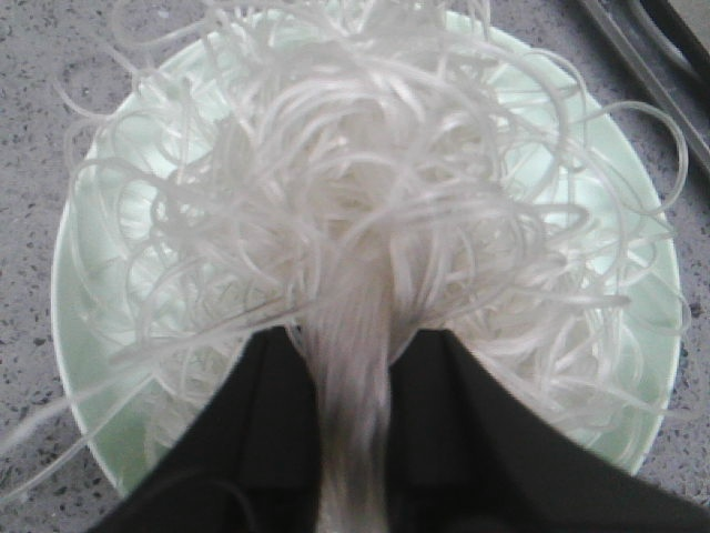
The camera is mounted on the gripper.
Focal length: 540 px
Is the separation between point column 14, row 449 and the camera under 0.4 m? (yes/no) yes
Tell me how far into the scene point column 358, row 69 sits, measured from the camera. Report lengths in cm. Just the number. 12.9
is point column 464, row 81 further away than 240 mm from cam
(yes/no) no
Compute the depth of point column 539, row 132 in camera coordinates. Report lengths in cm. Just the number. 16.9
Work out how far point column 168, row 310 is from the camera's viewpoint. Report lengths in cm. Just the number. 15.7
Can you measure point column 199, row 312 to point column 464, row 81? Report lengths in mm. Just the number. 92
